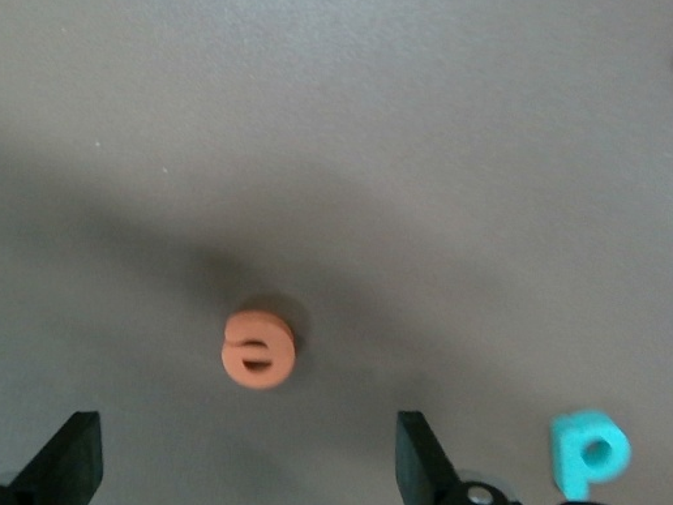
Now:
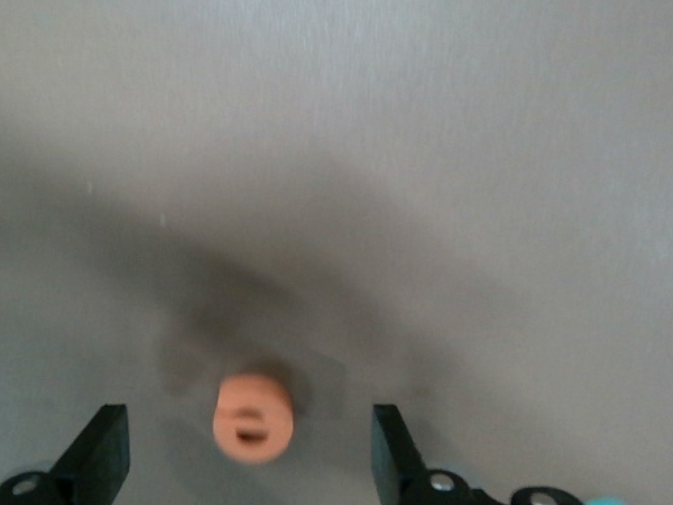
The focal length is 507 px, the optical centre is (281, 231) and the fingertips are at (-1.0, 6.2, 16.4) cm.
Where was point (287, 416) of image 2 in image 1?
[289, 347]
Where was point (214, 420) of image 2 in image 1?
[222, 350]
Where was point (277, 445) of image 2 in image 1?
[280, 372]
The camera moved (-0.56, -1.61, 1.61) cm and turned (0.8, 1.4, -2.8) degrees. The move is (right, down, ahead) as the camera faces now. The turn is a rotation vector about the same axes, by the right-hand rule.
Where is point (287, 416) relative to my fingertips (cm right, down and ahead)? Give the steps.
Match in image 1: (289, 347)
Lens distortion: small
Without the rotation = (289, 347) rotated by (-0.8, -1.4, 2.8) degrees = (271, 354)
Disparity in y = 354 - 416 = -62 px
Pixels from centre = 354 - 231 = 123 px
Depth = (focal length * move down - pixels from centre * move ahead) / disparity = (507 * (-1.61) - 123 * 1.61) / (-62) = (-816.27 - 198.03) / (-62) = -1014.3 / (-62) = 16.4 cm
Right of the camera = (x - centre x) * depth / focal length = (287 - 281) * 16.4 / 507 = 0.2 cm
Down from the camera = (y - centre y) * depth / focal length = (416 - 231) * 16.4 / 507 = 6.0 cm
From the fingertips = (right, down, depth) - fingertips = (0.2, 6.0, 16.4) - (-1.0, 6.2, 16.4) = (1.2, -0.2, 0.0) cm
Would the fingertips close on that exact spot? yes
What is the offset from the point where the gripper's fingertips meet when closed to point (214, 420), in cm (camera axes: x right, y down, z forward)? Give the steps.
Match in image 1: (222, 350)
Lens distortion: small
Without the rotation = (222, 350) rotated by (-0.8, -1.4, 2.8) degrees = (203, 355)
Disparity in y = 355 - 420 = -65 px
Pixels from centre = 355 - 231 = 124 px
Depth = (focal length * move down - pixels from centre * move ahead) / disparity = (507 * (-1.61) - 124 * 1.61) / (-65) = (-816.27 - 199.64) / (-65) = -1015.91 / (-65) = 15.6 cm
Right of the camera = (x - centre x) * depth / focal length = (214 - 281) * 15.6 / 507 = -2.1 cm
Down from the camera = (y - centre y) * depth / focal length = (420 - 231) * 15.6 / 507 = 5.8 cm
From the fingertips = (right, down, depth) - fingertips = (-2.1, 5.8, 15.6) - (-1.0, 6.2, 16.4) = (-1.1, -0.4, -0.8) cm
Would the fingertips close on that exact spot? yes
